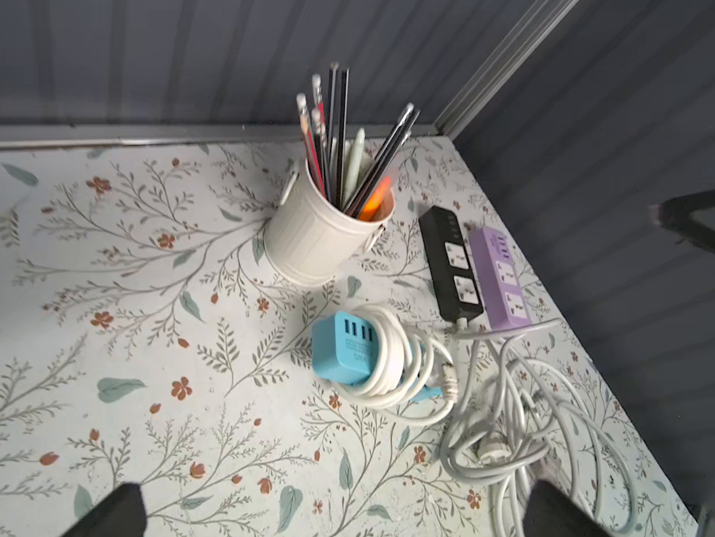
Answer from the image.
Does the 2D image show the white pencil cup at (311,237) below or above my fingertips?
above
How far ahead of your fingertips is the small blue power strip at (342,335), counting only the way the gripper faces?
215 mm
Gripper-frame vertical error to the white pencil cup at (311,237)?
down 39 mm
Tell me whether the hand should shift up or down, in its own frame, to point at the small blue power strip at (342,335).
down
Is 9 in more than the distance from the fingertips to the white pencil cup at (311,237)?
no
